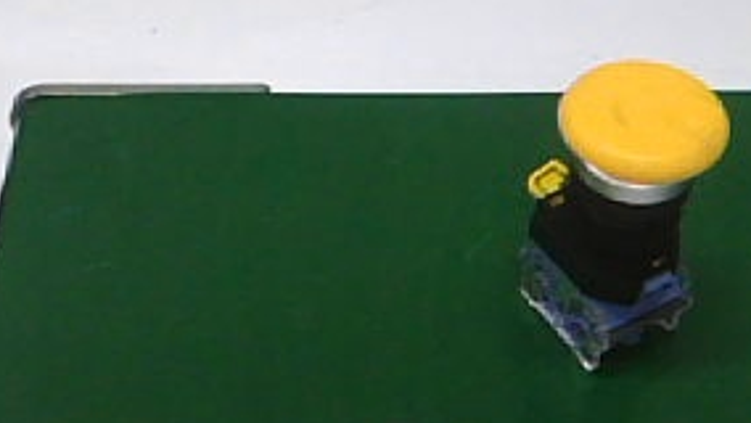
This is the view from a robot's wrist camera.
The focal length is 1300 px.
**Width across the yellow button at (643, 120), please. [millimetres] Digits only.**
39

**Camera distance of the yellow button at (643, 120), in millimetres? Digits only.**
304

